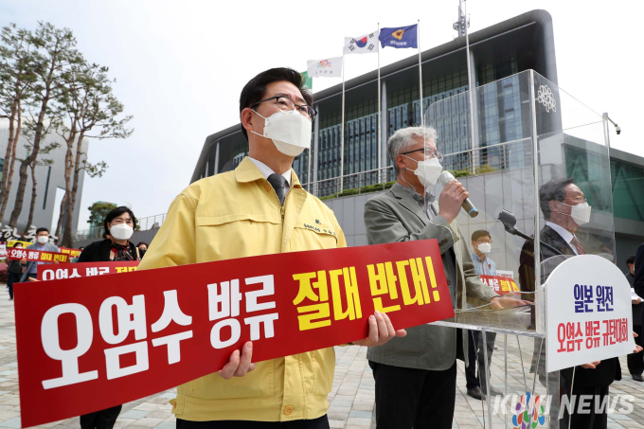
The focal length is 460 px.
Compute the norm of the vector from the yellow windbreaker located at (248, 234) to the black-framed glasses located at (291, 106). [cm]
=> ~40.6 cm
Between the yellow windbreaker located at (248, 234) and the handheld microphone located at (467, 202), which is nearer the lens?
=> the yellow windbreaker
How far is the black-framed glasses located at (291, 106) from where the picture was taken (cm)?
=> ~123.9 cm
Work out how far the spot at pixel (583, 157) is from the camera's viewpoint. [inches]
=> ~52.3 in
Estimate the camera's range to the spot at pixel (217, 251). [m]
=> ~0.981 m
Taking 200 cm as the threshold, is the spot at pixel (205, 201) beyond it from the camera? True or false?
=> false
